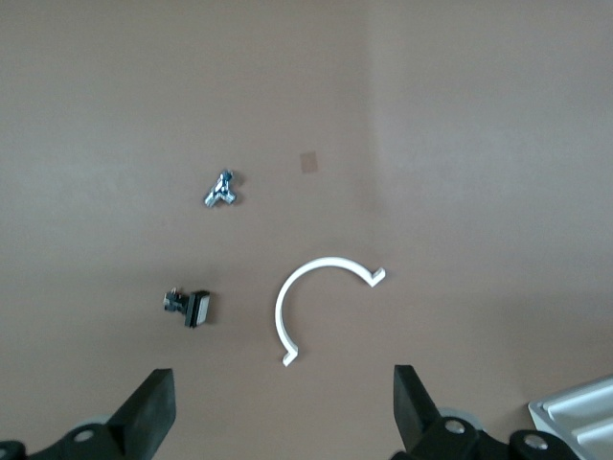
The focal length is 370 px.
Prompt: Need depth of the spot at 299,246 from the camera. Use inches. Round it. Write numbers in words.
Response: Twenty-two inches

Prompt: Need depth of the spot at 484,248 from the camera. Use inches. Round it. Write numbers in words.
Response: Twenty-one inches

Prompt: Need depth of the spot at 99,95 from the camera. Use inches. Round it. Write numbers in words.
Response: Twenty-two inches

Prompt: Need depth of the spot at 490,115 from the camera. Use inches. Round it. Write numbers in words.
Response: Twenty-one inches

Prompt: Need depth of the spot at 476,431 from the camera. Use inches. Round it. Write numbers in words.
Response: Four inches

